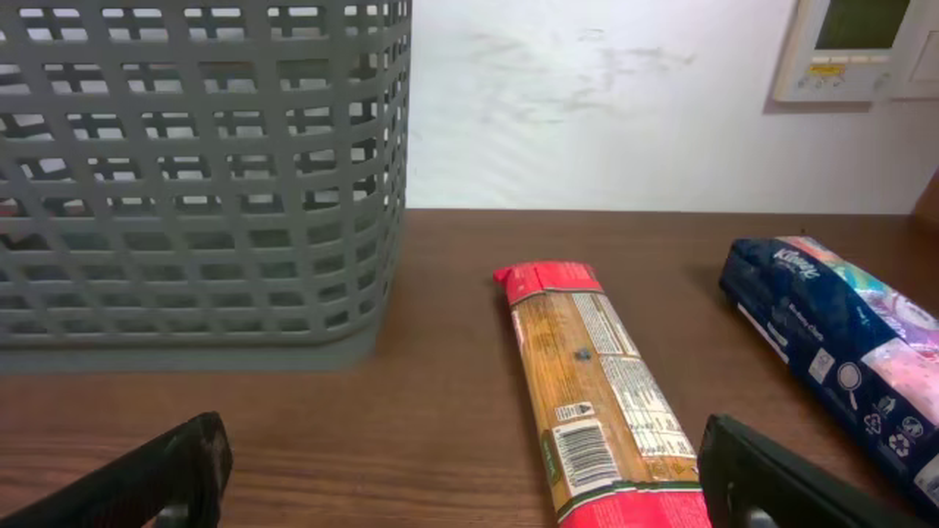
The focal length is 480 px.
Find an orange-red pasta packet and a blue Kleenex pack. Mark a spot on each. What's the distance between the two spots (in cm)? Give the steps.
Orange-red pasta packet: pixel (602, 389), depth ≈ 29.7 cm
Blue Kleenex pack: pixel (844, 345), depth ≈ 31.1 cm
Offset across the image ≈ 16.6 cm
Depth offset = 31.1 - 29.7 = 1.4 cm
Straight-line distance = √(offset across the image² + depth offset²) = √(16.6² + 1.4²) = 16.7 cm
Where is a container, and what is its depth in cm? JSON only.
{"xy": [191, 175], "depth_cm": 25.9}
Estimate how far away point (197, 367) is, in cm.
35.3
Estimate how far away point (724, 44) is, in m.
0.53
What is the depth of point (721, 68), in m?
0.54
